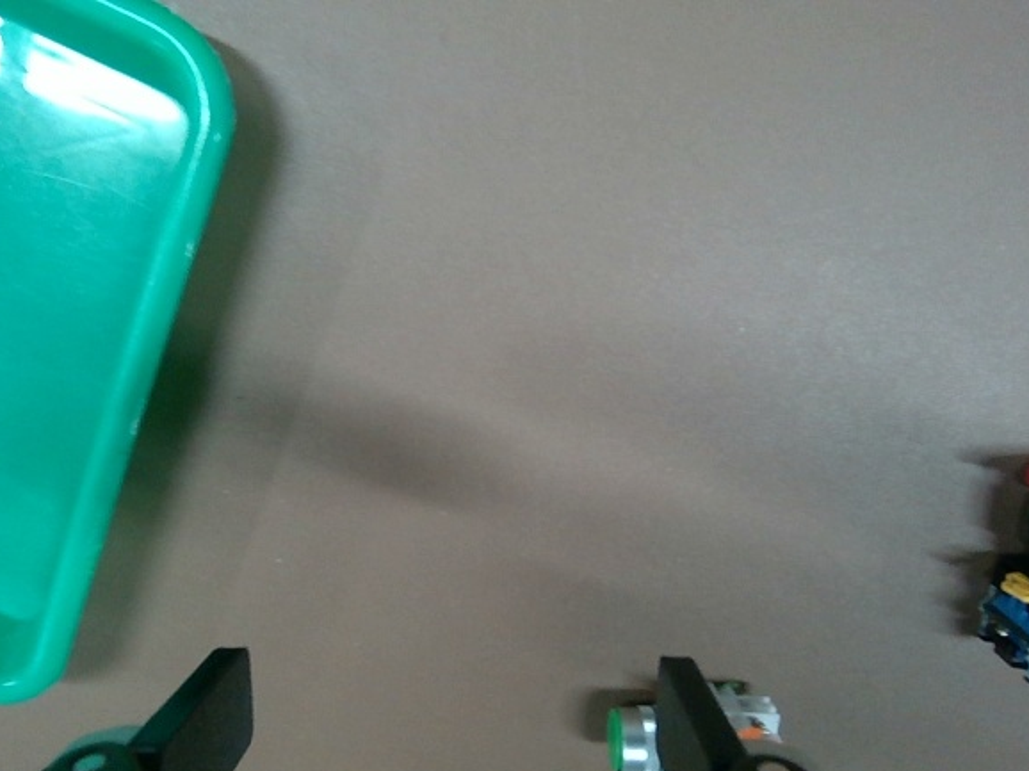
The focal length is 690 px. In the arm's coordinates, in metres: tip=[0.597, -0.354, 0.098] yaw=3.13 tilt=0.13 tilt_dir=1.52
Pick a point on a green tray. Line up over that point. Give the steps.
Green tray: pixel (79, 114)
Where the gripper would land: (472, 538)
Gap right in the image ≈ -0.126 m
Gap up in the image ≈ 0.154 m
Image right, in the arm's axes = (cos(yaw), sin(yaw)) = (cos(3.13), sin(3.13)) = (-1.000, 0.012)
Image up, in the arm's axes = (-sin(yaw), cos(yaw)) = (-0.012, -1.000)
Move = gap right × image right + gap up × image up = -0.126 × (-1.000, 0.012) + 0.154 × (-0.012, -1.000) = (0.124, -0.156) m
Target = tip + move = (0.597, -0.354) + (0.124, -0.156) = (0.721, -0.510) m
Distance to move = √(0.124² + (-0.156)²) = 0.199 m
Lined up already (within 0.02 m)? 0.199 ≥ 0.02, so no
